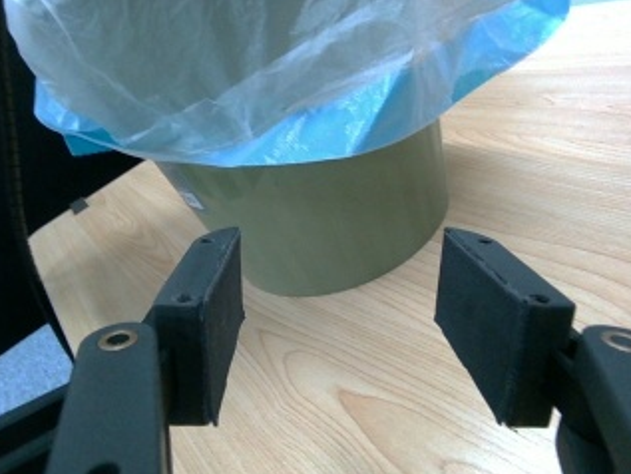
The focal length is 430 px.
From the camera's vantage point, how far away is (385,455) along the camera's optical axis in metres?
0.177

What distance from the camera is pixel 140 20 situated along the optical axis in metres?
0.157

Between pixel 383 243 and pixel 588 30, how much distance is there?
1.144ft

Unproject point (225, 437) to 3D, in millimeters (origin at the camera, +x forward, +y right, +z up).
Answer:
(210, -44, -98)

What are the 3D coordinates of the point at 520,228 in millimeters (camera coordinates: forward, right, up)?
(251, 117, 5)

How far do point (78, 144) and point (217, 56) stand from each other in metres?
0.115

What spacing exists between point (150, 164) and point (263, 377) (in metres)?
0.462

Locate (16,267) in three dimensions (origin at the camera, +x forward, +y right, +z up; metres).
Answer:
(1.158, -0.820, -0.085)

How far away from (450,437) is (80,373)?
15.7cm

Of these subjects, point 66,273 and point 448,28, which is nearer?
point 448,28

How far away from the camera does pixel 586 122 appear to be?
30.6 cm

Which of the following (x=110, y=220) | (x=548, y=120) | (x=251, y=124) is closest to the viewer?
(x=251, y=124)

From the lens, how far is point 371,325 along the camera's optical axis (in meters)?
0.234

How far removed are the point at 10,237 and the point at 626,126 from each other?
1.322 metres

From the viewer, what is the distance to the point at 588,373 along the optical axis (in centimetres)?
6.5

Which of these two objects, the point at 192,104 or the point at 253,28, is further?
the point at 192,104

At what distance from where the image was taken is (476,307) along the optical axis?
0.287 feet

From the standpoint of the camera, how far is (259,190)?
0.221 metres

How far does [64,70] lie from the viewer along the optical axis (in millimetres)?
180

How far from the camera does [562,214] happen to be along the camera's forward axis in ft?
0.810

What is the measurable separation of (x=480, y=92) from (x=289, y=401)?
1.085 feet

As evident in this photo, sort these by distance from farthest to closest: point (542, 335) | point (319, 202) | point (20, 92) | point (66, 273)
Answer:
point (20, 92)
point (66, 273)
point (319, 202)
point (542, 335)

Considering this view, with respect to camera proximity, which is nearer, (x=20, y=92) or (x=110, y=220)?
(x=110, y=220)
